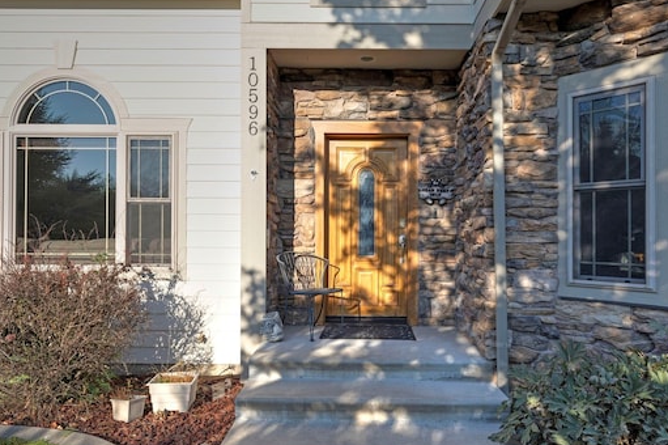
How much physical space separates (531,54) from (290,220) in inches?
104

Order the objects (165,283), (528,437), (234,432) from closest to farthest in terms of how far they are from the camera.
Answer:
1. (528,437)
2. (234,432)
3. (165,283)

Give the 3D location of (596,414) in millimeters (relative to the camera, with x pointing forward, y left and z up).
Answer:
(2462, -1378, -1003)

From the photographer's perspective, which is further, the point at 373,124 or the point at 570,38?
the point at 373,124

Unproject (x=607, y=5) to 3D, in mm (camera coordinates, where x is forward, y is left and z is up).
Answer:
(3251, -1915, 1515)

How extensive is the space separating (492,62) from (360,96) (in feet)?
5.25

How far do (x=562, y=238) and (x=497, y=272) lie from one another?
55cm

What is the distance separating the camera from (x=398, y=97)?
4.80 metres

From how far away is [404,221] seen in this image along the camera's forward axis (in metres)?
4.92

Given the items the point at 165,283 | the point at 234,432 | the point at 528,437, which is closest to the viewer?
the point at 528,437

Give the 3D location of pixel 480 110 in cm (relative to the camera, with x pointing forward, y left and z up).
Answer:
(376, -117, 89)

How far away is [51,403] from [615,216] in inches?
169

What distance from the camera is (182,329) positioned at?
4.56m

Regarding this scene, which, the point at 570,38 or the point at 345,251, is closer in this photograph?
the point at 570,38

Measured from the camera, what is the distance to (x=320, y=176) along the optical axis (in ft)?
16.0

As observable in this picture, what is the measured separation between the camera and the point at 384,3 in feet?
13.7

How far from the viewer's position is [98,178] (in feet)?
15.2

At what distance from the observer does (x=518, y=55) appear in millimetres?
3533

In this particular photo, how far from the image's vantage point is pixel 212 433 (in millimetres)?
3286

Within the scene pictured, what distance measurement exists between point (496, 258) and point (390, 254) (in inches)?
64.2

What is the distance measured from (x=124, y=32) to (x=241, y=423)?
3.70 m

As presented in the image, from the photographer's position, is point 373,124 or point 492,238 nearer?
point 492,238

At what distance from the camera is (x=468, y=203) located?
4177mm
